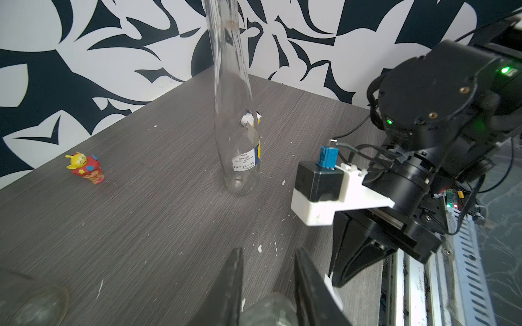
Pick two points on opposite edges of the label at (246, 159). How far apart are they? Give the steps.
Physical span ≈ 5.2 cm
Edge pixels: (233, 168), (260, 152)
Span in pixels = √((260 − 233)² + (168 − 152)²) = 31 px
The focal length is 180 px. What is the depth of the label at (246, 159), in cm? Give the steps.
Distance = focal length × physical span / span in pixels = 180 × 5.2 / 31 = 30.2 cm
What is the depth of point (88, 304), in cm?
25.8
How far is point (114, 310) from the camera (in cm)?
25.4
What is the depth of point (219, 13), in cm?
18.3
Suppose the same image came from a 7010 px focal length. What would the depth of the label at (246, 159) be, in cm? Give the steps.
Distance = focal length × physical span / span in pixels = 7010 × 5.2 / 31 = 1175.9 cm
